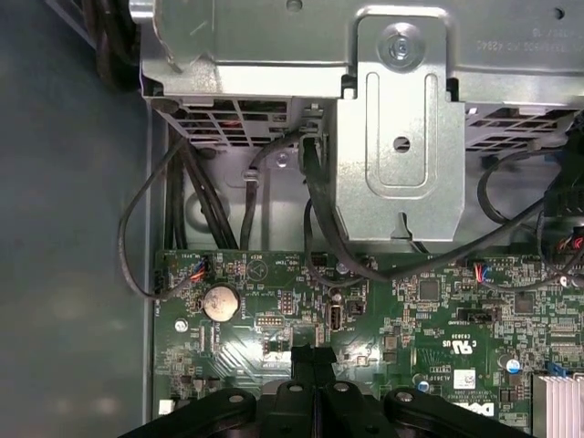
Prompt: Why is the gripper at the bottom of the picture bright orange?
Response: It is not orange; the gripper is black.

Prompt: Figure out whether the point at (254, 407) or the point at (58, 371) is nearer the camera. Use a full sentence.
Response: Of the two, the point at (58, 371) and the point at (254, 407), the one nearest the camera is the point at (254, 407).

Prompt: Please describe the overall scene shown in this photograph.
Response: The photograph shows the interior of an electronic device, with a green circuit board mounted below a silver metal housing. Several dark cables run between the housing and the board, and a plain grey surface lies to the left. A black gripper extends into view from the bottom edge.

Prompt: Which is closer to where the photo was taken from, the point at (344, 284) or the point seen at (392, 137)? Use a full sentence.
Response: In the depth comparison of the point at (344, 284) and the point seen at (392, 137), the closer one is the point seen at (392, 137).

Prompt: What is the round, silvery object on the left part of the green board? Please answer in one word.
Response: Battery

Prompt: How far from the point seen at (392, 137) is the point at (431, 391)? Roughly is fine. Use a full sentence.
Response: The straight-line distance between the point at (431, 391) and the point seen at (392, 137) is 16 cm.

